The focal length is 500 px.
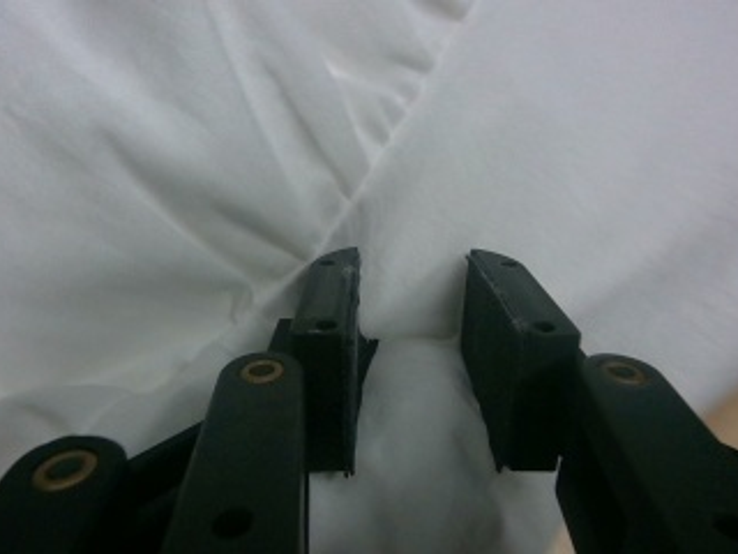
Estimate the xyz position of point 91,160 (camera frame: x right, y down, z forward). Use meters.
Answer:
(-0.060, -0.025, 0.107)

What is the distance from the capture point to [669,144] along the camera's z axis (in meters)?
0.158

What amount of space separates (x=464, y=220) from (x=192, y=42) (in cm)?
8.0

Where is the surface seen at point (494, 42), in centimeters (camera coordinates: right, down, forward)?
(4.0, -7.4, 15.7)

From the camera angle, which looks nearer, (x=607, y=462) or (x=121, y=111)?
(x=607, y=462)

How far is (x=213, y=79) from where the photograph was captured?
0.389ft

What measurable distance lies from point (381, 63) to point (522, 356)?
3.87 inches

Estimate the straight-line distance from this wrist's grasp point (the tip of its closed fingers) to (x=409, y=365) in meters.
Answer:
0.014

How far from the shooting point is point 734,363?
14.4cm

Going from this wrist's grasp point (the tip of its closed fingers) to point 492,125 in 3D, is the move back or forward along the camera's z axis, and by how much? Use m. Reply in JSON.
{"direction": "forward", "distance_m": 0.029}

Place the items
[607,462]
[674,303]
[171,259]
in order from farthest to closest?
[674,303] → [171,259] → [607,462]

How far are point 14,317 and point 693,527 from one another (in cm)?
11.2

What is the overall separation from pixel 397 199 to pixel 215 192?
0.044 m

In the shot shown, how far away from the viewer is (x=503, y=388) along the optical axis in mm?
80

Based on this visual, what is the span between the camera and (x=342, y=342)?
7.8cm

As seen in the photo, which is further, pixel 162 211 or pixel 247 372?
pixel 162 211

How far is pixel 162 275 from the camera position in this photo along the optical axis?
10.5 centimetres

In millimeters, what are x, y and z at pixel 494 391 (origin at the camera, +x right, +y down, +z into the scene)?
(21, 19, 85)

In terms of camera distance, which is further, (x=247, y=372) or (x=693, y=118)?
(x=693, y=118)

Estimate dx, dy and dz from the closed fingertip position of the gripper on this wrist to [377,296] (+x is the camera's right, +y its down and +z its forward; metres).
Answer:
(-0.008, -0.002, 0.006)

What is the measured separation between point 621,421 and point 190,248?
8.7cm

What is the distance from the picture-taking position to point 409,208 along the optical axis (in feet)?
0.415

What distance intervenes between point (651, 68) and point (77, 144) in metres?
0.173

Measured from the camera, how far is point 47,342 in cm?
9.7

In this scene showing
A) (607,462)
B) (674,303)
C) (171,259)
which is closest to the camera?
(607,462)

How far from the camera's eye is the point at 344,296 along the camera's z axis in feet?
0.288

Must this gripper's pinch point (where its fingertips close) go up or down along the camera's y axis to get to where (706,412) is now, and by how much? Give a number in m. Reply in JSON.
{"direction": "down", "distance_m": 0.032}
